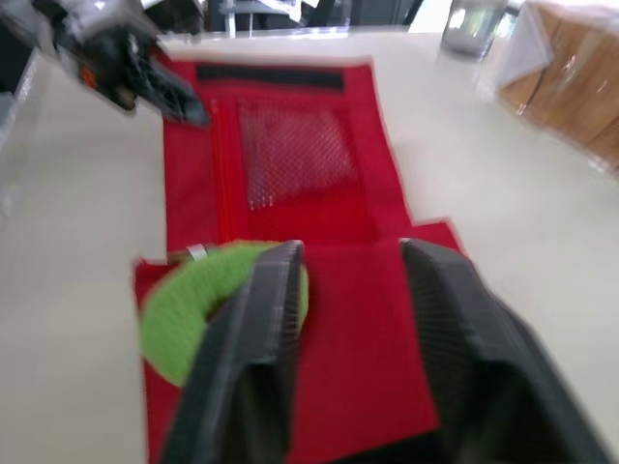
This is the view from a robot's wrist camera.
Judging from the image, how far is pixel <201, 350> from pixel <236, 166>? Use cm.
23.9 centimetres
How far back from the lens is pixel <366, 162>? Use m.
0.318 metres
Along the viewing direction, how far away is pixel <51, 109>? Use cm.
40.6 centimetres
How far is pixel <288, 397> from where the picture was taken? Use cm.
6.6 centimetres
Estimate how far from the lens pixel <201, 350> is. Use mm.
62 millimetres
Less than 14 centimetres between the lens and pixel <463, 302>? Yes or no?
yes
